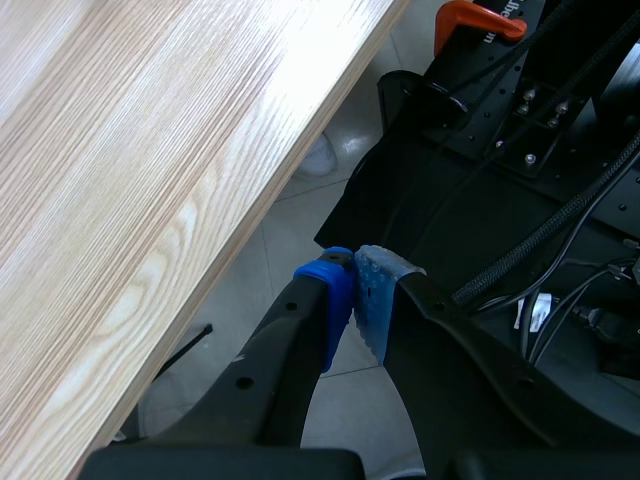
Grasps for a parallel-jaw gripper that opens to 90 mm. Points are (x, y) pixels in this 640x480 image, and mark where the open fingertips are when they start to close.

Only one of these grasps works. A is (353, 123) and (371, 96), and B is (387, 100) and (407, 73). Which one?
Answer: B

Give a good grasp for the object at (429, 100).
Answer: [[390, 112], [406, 67]]

